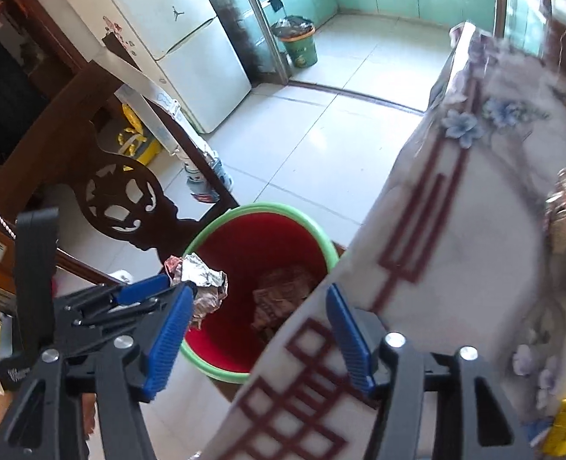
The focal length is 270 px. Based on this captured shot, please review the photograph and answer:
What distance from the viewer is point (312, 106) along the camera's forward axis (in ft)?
4.77

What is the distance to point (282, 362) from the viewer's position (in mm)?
221

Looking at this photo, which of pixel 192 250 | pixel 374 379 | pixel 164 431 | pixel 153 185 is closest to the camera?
pixel 374 379

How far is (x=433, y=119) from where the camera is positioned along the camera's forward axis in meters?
0.29

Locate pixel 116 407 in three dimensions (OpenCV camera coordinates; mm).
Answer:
(-39, 44, 45)

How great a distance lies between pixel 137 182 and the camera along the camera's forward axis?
0.48m

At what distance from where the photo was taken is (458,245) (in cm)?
21.7

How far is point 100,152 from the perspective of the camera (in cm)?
40.1

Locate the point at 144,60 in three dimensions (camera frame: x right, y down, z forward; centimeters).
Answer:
(-72.8, -91.1, 109.2)

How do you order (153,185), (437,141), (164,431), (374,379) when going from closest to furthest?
(374,379)
(437,141)
(153,185)
(164,431)

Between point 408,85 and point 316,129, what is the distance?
0.68 metres

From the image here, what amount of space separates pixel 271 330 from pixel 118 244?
4.246ft

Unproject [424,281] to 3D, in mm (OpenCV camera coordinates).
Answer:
(127, 47, 214)

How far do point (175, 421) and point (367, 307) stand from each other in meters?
1.12

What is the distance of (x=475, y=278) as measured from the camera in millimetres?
198

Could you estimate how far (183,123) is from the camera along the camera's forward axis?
0.49 metres

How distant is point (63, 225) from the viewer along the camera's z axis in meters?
1.68

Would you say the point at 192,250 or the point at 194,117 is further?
the point at 194,117

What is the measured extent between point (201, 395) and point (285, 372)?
0.93m

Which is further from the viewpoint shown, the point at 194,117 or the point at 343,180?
the point at 194,117

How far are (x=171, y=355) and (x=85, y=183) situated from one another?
0.48m

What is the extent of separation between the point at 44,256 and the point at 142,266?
1.31 meters
